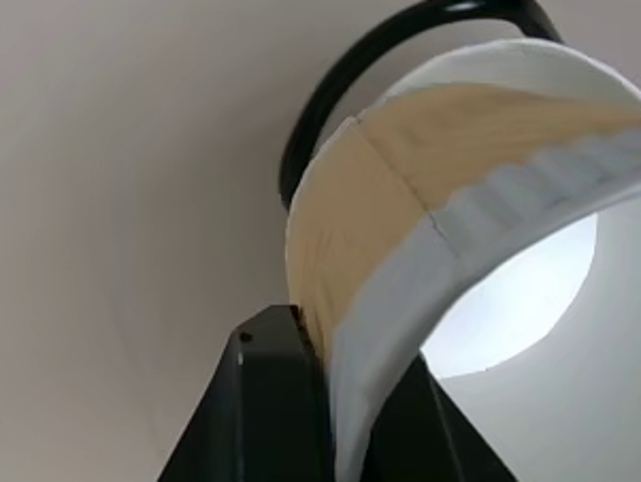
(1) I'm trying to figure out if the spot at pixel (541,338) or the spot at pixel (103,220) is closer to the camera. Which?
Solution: The spot at pixel (541,338), it seems.
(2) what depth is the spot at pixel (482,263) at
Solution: It's roughly 6.8 cm from the lens.
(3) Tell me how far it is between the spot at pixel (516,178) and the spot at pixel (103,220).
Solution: Straight line: 31.4 cm.
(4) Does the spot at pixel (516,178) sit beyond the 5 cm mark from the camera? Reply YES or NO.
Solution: YES.
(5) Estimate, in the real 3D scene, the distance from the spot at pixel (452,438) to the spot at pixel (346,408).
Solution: I get 0.9 cm.
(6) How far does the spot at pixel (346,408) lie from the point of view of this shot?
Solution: Maybe 6.7 cm.
